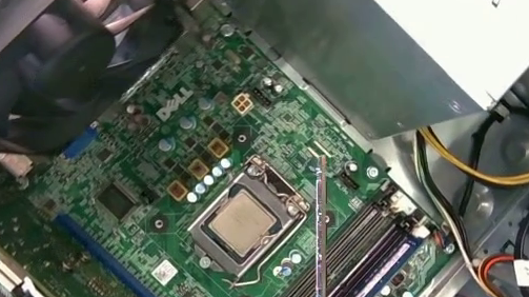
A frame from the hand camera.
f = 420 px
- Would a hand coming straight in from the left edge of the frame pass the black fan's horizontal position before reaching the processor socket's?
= yes
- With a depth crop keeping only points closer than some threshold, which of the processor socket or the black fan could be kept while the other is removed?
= the black fan
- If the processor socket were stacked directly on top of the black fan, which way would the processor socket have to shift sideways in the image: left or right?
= left
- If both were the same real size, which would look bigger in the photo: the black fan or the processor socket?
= the black fan
